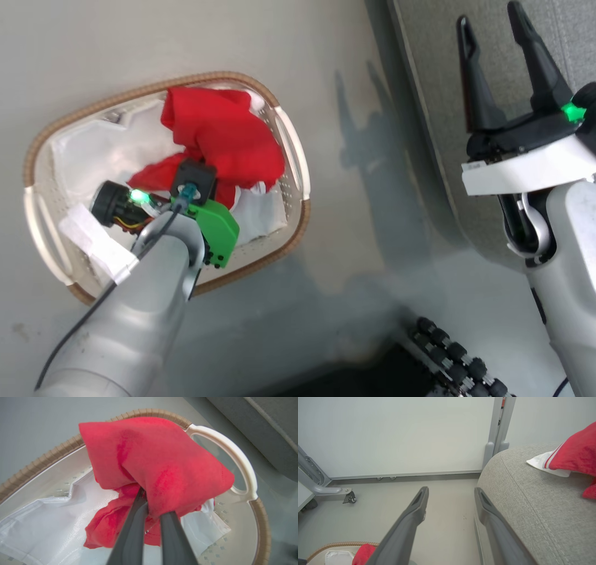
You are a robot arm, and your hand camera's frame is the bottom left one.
Based on this photo, what's the distance between the basket at <223, 443> and the white liner at <46, 523>? No need to be exact. Don't use digits. -> Twenty-four centimetres.
I'd like to know the distance between the spot at pixel <72, 521> and the spot at pixel <81, 498>. No need to be exact. Don't use digits. -> Four centimetres.
Report the point-to-point distance between the spot at pixel <259, 542> and the spot at pixel <40, 434>. No need to be exact. Don't use digits. -> Forty-eight centimetres.
